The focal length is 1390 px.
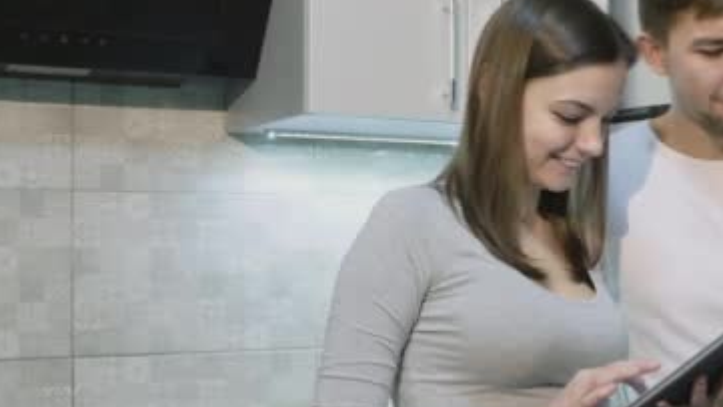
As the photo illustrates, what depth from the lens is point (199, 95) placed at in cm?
239

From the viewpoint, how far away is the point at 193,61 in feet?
7.38

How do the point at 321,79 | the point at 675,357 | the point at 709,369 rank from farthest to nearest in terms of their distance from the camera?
1. the point at 321,79
2. the point at 675,357
3. the point at 709,369

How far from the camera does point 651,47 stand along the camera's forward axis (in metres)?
1.53

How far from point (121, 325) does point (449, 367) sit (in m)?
1.18

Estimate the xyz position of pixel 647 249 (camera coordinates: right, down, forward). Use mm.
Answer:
(315, 51, 1514)

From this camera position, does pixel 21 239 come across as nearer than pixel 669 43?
No

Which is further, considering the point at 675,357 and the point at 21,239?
the point at 21,239

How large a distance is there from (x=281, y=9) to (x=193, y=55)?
161mm

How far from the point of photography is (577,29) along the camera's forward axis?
4.21 feet

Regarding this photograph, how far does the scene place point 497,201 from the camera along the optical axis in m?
1.29

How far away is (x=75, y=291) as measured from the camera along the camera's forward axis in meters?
2.29

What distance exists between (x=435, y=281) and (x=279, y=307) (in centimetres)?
124

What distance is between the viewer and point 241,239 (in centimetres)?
242

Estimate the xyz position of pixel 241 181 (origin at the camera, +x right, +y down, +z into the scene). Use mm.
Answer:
(-207, -38, 2412)

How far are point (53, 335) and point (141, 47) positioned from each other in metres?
0.49

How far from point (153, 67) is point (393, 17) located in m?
0.39

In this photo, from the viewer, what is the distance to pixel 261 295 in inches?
95.8

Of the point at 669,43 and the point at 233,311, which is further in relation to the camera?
the point at 233,311

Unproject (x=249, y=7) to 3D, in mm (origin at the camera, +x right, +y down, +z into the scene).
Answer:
(-180, -315, 2251)

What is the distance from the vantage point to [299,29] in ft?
7.02

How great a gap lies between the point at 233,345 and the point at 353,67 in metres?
0.57

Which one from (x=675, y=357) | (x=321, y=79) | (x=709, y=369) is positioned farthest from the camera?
(x=321, y=79)
